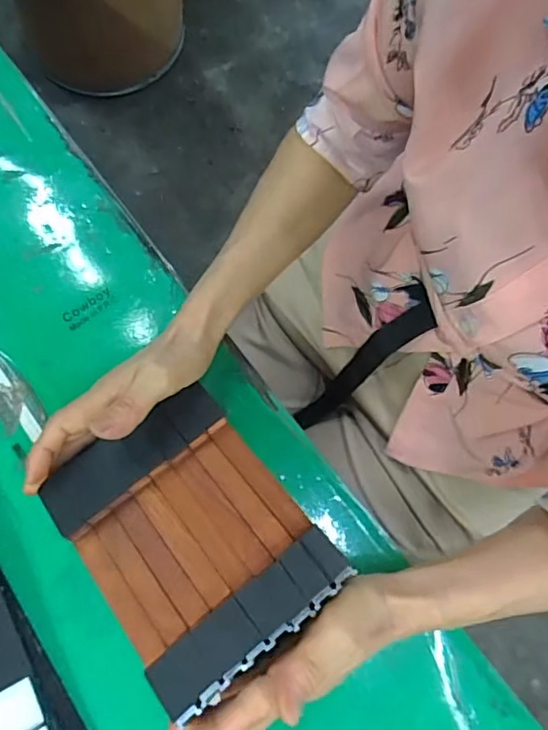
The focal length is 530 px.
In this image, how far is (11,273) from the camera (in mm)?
388

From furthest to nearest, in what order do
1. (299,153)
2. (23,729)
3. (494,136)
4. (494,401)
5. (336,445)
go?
(336,445)
(494,401)
(299,153)
(23,729)
(494,136)

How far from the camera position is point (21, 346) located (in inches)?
14.91

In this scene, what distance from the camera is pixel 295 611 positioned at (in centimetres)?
29.1

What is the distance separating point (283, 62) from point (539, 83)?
1.280 metres

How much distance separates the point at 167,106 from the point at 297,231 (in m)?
0.999

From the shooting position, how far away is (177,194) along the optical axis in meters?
1.162

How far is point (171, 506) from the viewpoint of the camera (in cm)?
32.5

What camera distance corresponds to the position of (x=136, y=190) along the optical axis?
1.142m

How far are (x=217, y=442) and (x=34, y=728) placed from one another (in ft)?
0.655

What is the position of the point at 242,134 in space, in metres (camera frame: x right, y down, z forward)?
(-0.081, -0.539, 1.204)

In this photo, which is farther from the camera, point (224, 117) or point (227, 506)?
point (224, 117)

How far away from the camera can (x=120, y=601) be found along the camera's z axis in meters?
0.303

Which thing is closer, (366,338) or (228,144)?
(366,338)

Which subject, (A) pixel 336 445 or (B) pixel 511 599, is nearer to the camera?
(B) pixel 511 599

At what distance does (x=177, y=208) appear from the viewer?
1156 mm

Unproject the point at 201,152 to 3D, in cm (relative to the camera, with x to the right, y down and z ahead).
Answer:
(-17.5, -49.4, 118.8)

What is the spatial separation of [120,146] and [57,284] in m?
0.896

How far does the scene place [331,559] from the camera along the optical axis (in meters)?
0.303

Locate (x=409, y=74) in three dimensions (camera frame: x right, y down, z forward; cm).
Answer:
(7.0, -15.7, 28.8)

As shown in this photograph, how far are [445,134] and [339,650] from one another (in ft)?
0.839

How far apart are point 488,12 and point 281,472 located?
0.970 feet

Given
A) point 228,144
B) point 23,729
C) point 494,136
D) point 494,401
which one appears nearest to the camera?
point 494,136
